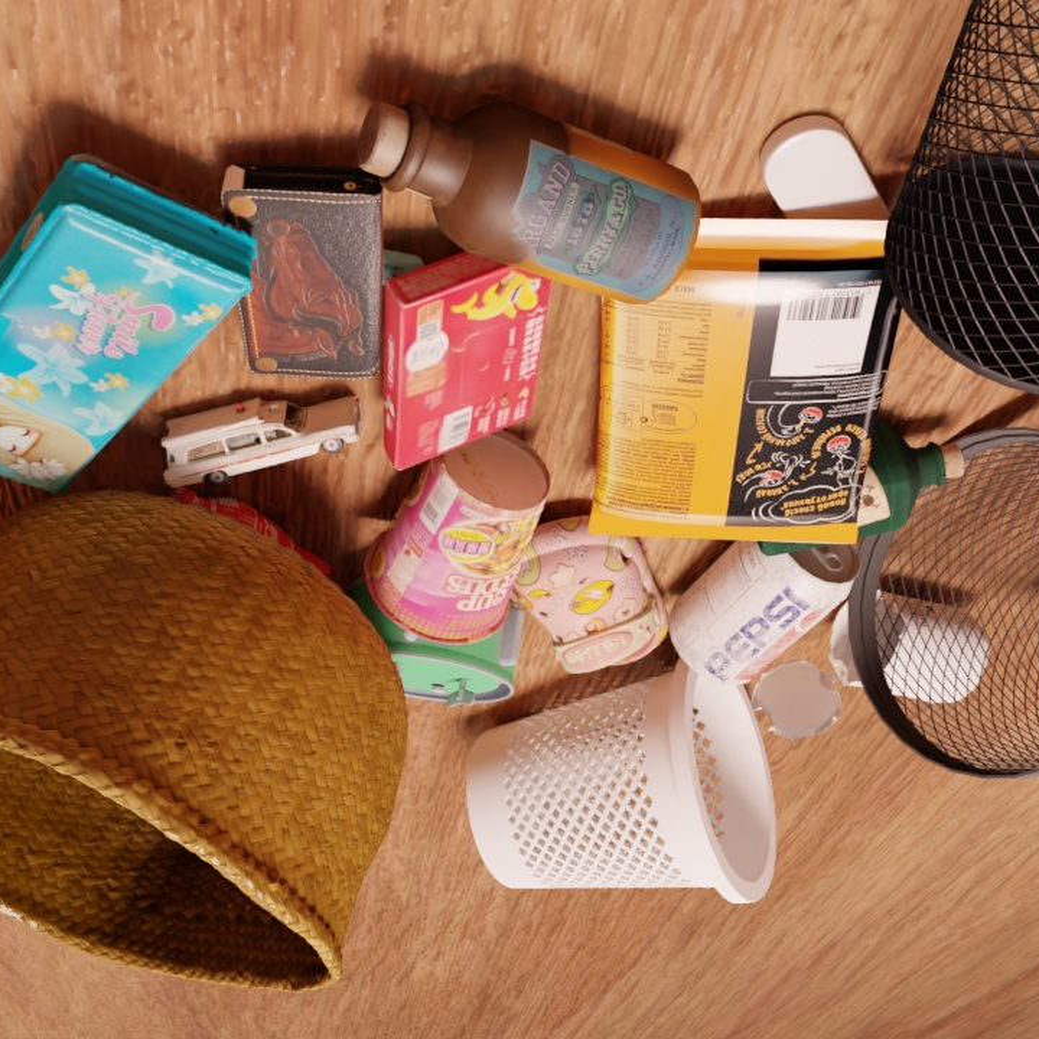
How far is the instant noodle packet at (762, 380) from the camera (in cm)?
73.1
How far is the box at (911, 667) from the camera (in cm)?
102.4
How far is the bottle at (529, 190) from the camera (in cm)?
59.7
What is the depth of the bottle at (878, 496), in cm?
83.2
